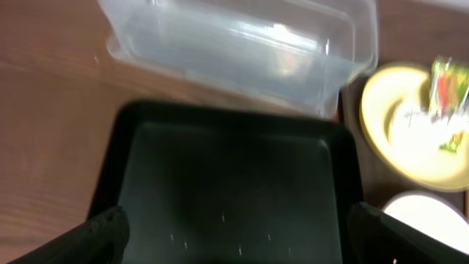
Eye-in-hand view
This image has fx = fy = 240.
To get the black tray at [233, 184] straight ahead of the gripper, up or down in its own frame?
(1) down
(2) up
1
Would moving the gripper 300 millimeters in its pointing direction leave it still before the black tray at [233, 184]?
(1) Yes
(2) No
2
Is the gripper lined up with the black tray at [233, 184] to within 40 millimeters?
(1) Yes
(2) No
2
